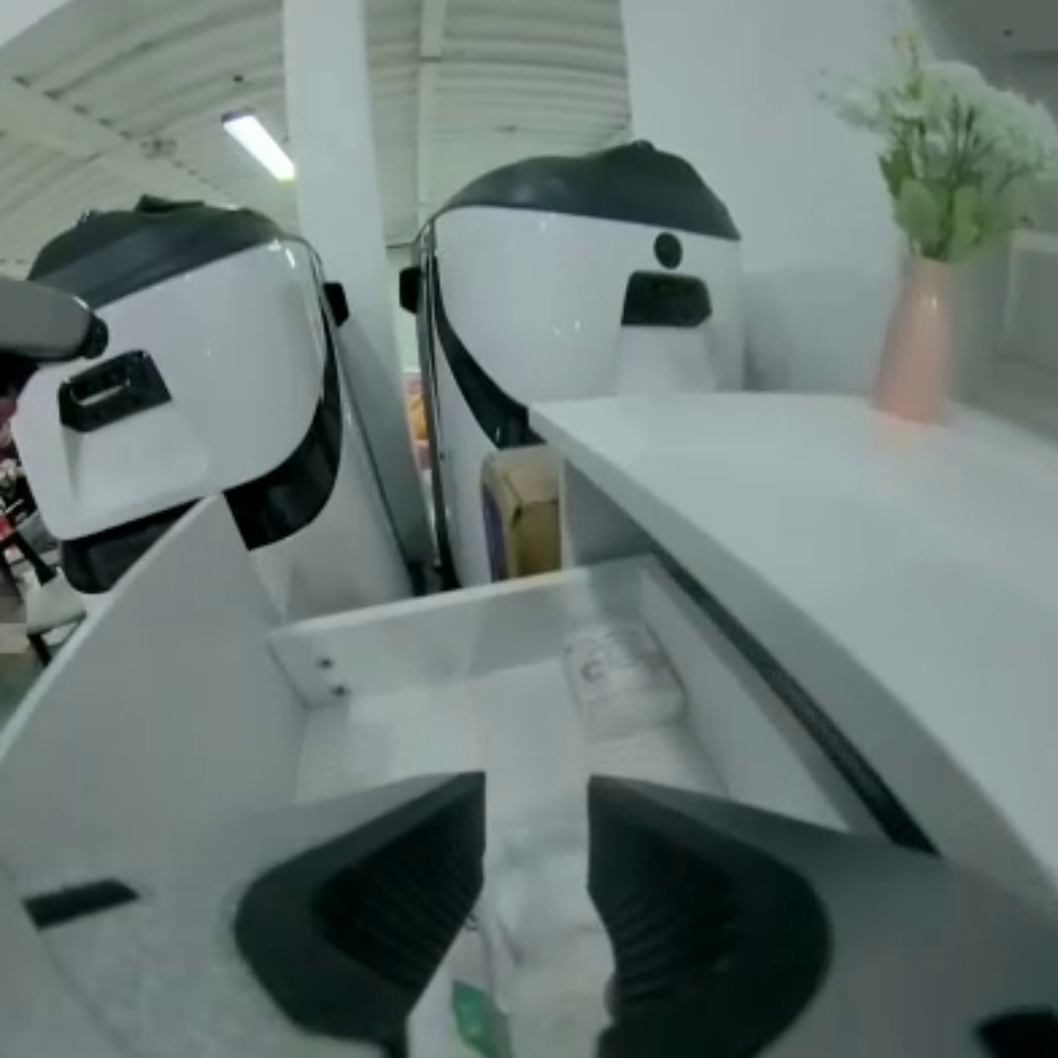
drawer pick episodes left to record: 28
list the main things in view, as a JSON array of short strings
["gripper jaws", "open drawer", "packet in drawer", "countertop", "vase with flowers", "two white and black machines", "cardboard box", "ceiling light"]
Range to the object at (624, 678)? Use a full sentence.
The object at (624, 678) appears at a camera distance of 263 mm.
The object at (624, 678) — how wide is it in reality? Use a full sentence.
A gripper closing on the object at (624, 678) needs an opening of about 70 mm.
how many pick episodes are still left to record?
28 episodes
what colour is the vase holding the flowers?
The vase is a pinkish orange.
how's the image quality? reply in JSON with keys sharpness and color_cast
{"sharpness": "soft, a bit blurry", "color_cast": "slightly green"}
